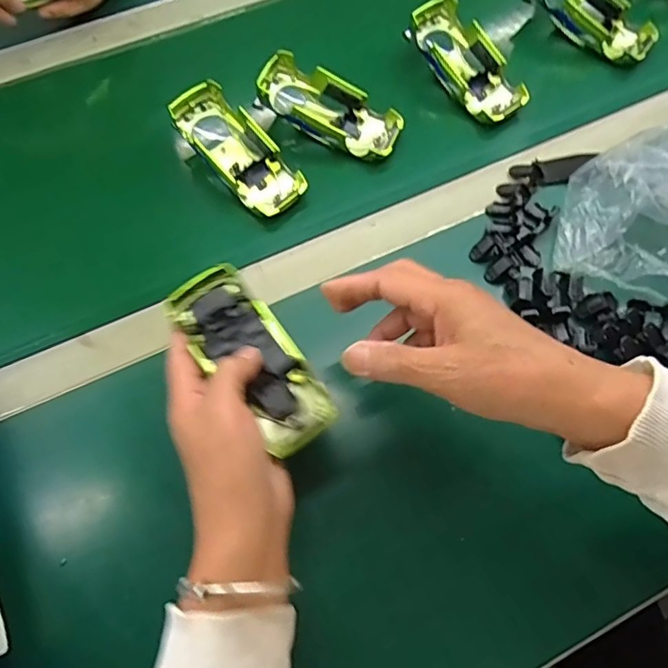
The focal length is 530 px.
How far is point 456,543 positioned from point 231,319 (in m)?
0.22

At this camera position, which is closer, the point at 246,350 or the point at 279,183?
the point at 246,350

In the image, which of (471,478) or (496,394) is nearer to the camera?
(496,394)

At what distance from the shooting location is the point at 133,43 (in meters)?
0.56

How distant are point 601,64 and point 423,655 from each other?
56.6 cm

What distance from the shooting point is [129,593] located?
34.4cm

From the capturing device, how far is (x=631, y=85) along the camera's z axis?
1.779 ft

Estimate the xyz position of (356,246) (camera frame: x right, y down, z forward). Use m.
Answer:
(0.019, -0.073, 0.443)

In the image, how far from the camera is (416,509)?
0.38 metres

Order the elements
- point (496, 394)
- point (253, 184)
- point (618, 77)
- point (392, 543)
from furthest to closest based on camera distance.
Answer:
point (618, 77) → point (253, 184) → point (392, 543) → point (496, 394)

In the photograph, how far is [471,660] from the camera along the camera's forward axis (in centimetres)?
34.0

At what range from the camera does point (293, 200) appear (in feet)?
1.51

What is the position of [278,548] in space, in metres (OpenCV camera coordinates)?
(-0.030, 0.115, 0.286)

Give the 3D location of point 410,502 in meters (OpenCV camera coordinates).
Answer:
(0.054, 0.119, 0.376)

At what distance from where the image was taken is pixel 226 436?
28.5 centimetres

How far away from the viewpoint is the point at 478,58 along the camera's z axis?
0.52 metres

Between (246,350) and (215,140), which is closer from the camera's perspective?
(246,350)

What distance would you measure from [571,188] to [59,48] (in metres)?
0.52

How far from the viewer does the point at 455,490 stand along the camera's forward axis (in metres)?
0.37

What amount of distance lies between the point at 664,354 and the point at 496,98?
29.3 centimetres

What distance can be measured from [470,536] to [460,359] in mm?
163

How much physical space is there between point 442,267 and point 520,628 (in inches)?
10.54

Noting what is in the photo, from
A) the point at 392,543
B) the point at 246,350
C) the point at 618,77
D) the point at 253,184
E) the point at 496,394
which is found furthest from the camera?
the point at 618,77
